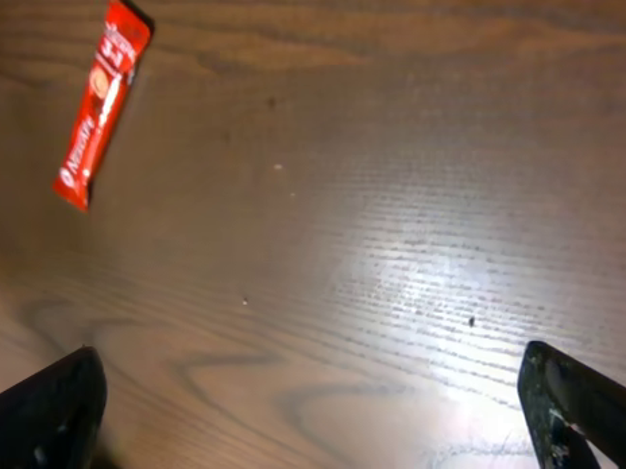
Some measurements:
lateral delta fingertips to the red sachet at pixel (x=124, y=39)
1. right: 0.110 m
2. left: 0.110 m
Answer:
2
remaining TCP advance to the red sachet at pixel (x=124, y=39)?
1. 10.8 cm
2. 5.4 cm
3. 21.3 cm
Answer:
3
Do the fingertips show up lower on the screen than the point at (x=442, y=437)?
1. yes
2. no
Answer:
2
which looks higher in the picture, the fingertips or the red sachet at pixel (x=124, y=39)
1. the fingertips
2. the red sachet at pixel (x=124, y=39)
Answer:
2
